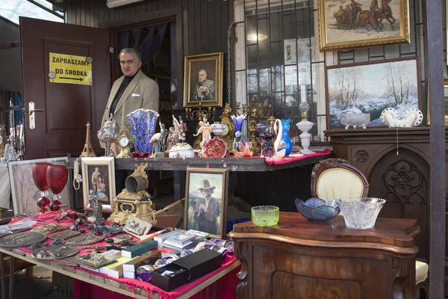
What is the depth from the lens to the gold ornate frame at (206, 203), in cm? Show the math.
Edges: (214, 168), (211, 235)
Actual span across the view ~ 36.9 cm
Apparent span = sqrt((214 - 211)**2 + (235 - 168)**2) = 67 px
Focal length ~ 370 px
Distance from the camera = focal length * actual span / apparent span = 370 * 36.9 / 67 = 203.8 cm
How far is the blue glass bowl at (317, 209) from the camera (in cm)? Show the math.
Edges: (297, 209), (340, 209)
Actual span across the view ~ 17.4 cm
Apparent span = 340 - 297 = 43 px
Distance from the camera = focal length * actual span / apparent span = 370 * 17.4 / 43 = 149.7 cm
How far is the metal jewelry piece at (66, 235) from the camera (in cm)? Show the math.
Edges: (50, 239), (78, 231)
Actual span across the view ~ 17.2 cm
Apparent span = sqrt((78 - 50)**2 + (239 - 231)**2) = 29 px
Distance from the camera = focal length * actual span / apparent span = 370 * 17.2 / 29 = 219.4 cm
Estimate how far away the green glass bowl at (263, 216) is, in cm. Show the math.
Edges: (251, 216), (279, 216)
Actual span across the view ~ 11.2 cm
Apparent span = 279 - 251 = 28 px
Distance from the camera = focal length * actual span / apparent span = 370 * 11.2 / 28 = 148.0 cm
